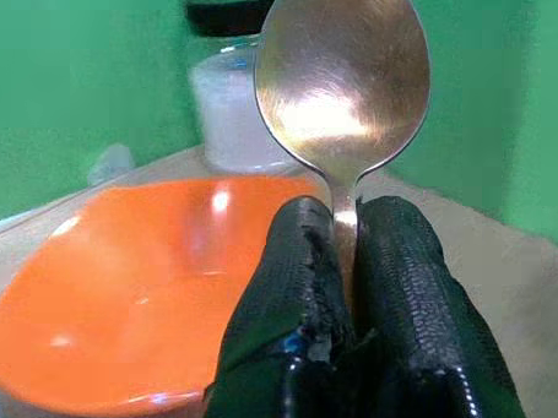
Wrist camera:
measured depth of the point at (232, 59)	0.393 meters
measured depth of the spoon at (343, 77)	0.118 meters
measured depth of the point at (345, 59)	0.118 meters
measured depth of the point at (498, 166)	0.337 meters
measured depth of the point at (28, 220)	0.443 meters
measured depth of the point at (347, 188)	0.116 meters
